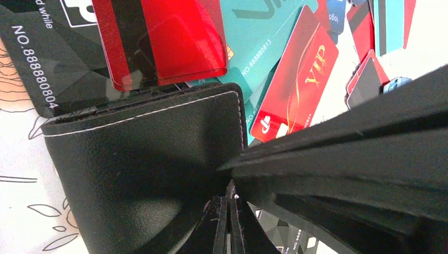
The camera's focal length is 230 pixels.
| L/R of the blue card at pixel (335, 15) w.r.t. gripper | Right |
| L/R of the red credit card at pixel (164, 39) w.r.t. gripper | Left |
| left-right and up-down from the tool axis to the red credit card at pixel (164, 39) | Left 28 mm, then up 64 mm |
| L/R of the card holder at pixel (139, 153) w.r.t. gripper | Left |
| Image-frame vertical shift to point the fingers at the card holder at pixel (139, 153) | Up |
